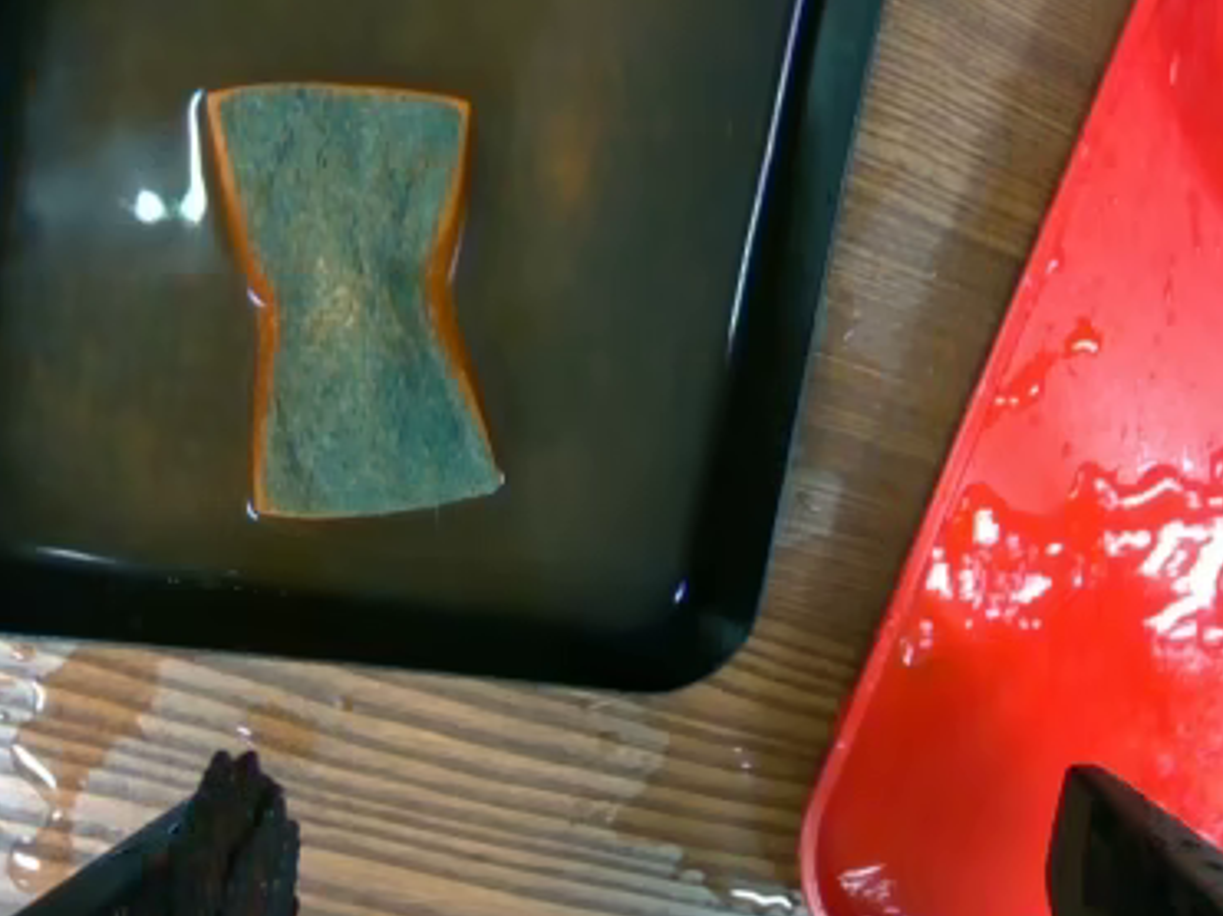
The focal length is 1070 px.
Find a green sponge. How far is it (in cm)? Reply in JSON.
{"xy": [347, 298], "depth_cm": 22.9}
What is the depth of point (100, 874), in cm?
7.3
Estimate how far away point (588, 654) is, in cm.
26.6
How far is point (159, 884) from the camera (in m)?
0.073
